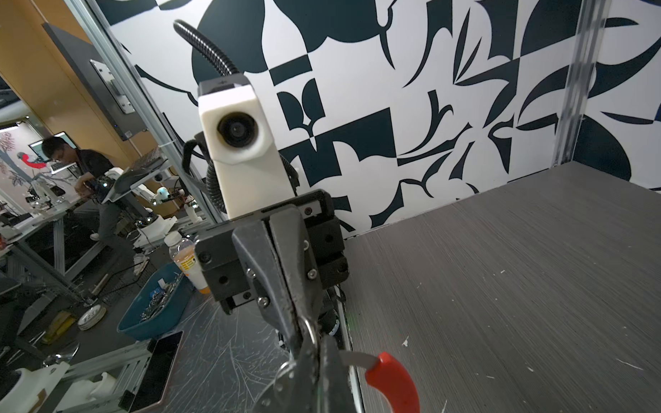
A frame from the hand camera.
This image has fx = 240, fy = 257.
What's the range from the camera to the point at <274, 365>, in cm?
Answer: The point at <274, 365> sits about 47.9 centimeters away.
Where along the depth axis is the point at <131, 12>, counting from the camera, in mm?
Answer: 475 millimeters, roughly.
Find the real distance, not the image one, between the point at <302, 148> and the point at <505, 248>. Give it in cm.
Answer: It's about 53.1 centimeters.
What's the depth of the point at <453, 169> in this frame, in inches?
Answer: 29.5 inches from the camera.
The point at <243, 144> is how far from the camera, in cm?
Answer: Its depth is about 13.6 centimeters.
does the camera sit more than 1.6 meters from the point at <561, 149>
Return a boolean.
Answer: false
